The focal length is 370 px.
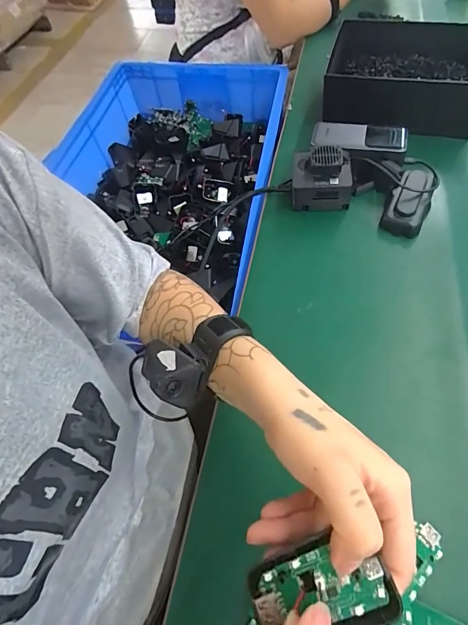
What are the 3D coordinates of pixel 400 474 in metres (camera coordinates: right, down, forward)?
(0.096, 0.091, 0.211)

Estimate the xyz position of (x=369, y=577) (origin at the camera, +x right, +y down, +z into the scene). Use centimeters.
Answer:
(6.8, 12.9, 18.9)

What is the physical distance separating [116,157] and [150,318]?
1.873ft

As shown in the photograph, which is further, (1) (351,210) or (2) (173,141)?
(2) (173,141)

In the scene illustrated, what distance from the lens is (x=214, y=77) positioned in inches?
31.53

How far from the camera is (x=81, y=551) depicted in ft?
1.04

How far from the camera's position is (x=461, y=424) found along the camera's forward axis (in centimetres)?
32.6

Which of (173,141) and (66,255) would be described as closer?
(66,255)

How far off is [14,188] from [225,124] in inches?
26.32

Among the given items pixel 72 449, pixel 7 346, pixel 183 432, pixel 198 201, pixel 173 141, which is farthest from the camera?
pixel 173 141

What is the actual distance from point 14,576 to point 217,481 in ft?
0.61

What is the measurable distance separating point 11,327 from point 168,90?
31.70 inches

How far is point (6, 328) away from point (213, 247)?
45.1 centimetres

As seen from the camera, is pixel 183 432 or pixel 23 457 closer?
pixel 23 457

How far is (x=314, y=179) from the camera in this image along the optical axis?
0.46 m

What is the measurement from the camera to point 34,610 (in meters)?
0.25

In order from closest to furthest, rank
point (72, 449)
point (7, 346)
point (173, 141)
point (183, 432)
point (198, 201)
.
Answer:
point (7, 346), point (72, 449), point (183, 432), point (198, 201), point (173, 141)

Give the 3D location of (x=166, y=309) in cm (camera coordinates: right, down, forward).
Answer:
(-5.9, -0.6, 33.9)

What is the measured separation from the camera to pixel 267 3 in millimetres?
716

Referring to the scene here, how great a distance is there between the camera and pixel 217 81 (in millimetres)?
806

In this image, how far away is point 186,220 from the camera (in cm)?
66.8

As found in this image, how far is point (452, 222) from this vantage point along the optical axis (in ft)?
1.50

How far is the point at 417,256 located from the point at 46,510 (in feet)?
1.42
